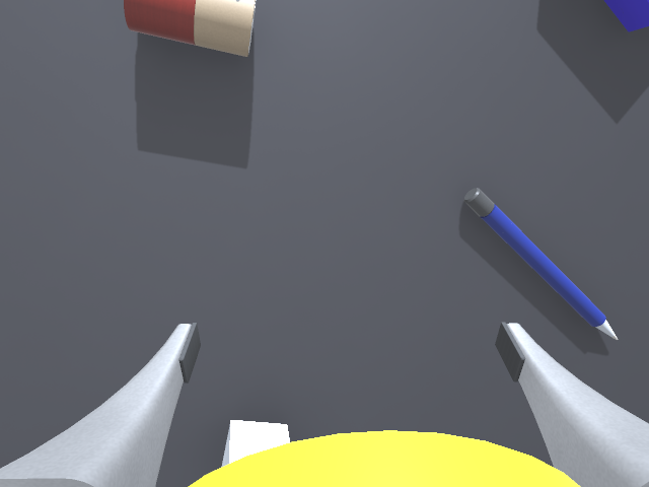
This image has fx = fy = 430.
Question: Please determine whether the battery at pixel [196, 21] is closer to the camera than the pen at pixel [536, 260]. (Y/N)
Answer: Y.

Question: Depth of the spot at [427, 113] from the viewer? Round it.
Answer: 0.23 m.

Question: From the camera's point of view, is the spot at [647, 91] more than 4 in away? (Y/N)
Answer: Y.

